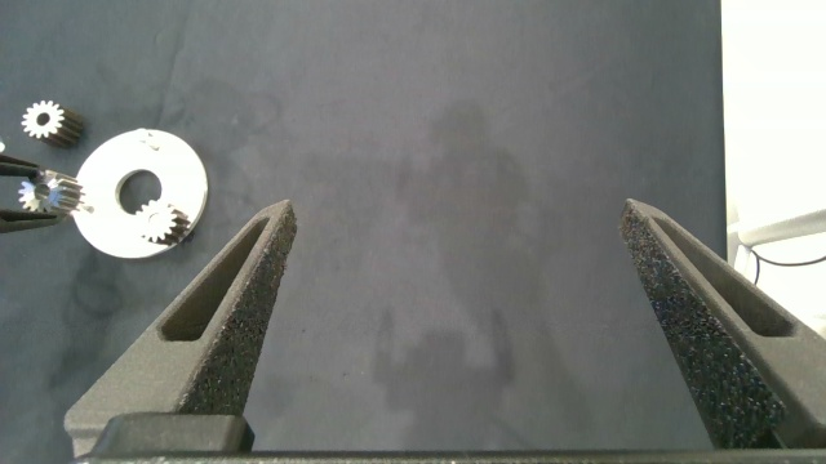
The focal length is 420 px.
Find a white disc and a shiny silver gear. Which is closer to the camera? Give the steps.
White disc: at (145, 150), depth ≈ 44.2 cm
Shiny silver gear: at (53, 192), depth ≈ 38.7 cm
Comparison: 38.7 < 44.2
Closer: shiny silver gear
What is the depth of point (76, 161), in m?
0.447
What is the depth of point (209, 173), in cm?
44.3
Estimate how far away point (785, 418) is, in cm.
6.7
